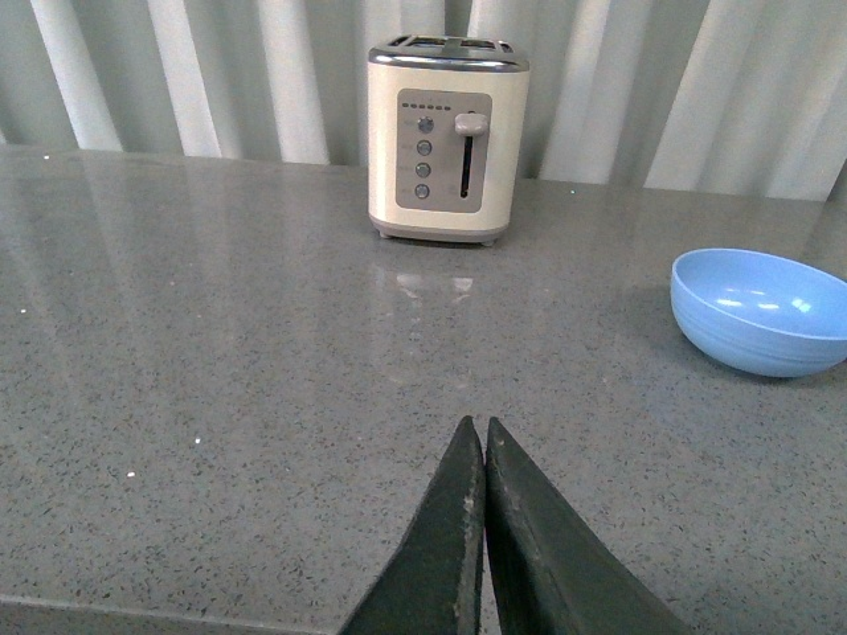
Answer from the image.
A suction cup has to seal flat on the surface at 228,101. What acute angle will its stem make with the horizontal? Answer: 1 degree
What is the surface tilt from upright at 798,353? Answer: 12 degrees
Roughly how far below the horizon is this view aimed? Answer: 31 degrees
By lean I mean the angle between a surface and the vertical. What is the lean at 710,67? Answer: 5 degrees
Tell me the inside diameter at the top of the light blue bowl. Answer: 12.7 centimetres
